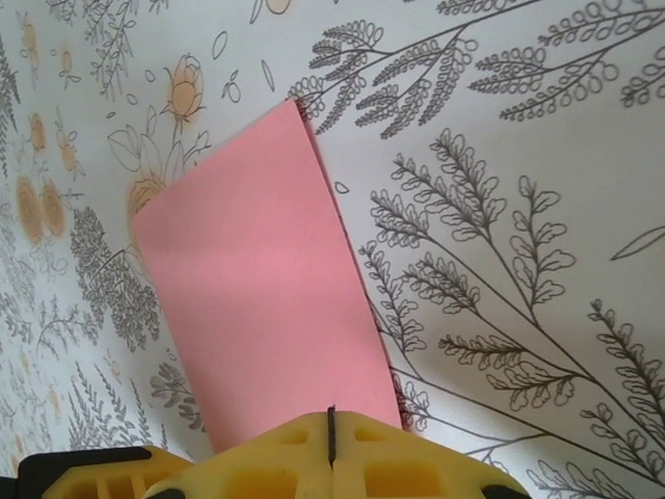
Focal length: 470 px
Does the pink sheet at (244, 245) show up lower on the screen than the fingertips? No.
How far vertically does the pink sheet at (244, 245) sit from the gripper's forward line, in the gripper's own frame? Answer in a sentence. The pink sheet is 1.6 centimetres up.
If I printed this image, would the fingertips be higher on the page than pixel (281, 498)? Yes.
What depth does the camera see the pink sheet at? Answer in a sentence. It's roughly 13.8 centimetres from the lens.
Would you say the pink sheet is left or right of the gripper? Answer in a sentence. Pretty sure it's left.
